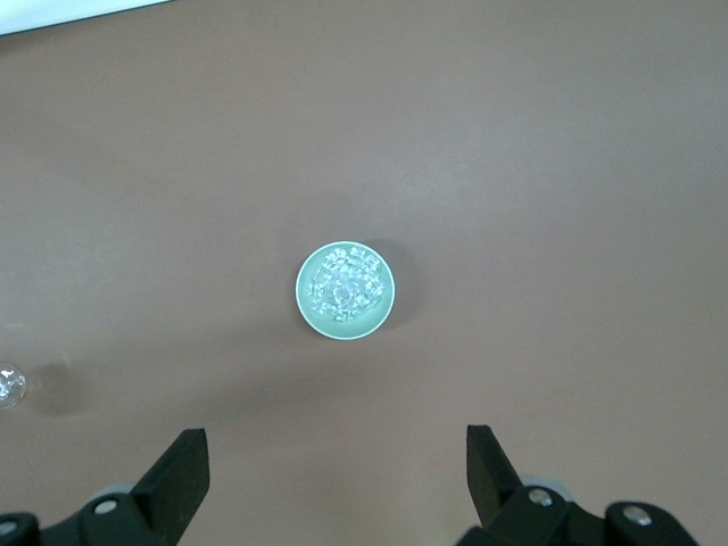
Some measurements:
| viewer distance to point (21, 334) | 26.4 in |
| est. distance point (490, 455) to point (671, 363) | 26.3 in |
| real distance point (290, 404) to point (164, 363) | 8.0 in |
| point (164, 363) observed depth | 26.2 in |
| larger camera distance point (27, 250) or point (490, 455) | Point (27, 250) |
| distance between point (275, 107) and point (21, 334) | 20.6 in |
| point (290, 404) depth | 26.2 in |
| point (671, 363) depth (from camera) | 25.3 in |
